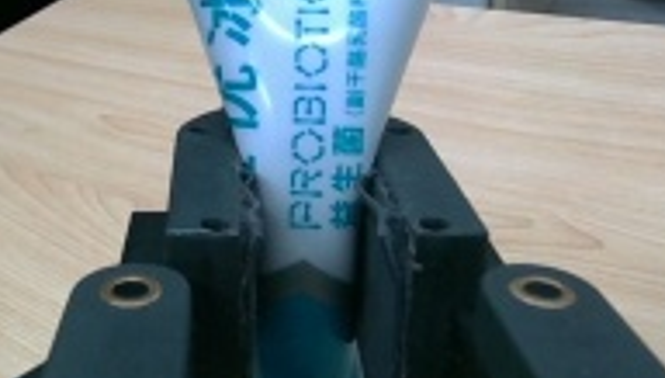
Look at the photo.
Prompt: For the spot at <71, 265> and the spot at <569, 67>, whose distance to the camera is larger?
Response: the spot at <569, 67>

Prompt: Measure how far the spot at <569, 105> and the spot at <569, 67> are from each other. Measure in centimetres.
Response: 3.9 cm

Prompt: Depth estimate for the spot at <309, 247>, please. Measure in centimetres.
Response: 9.2 cm

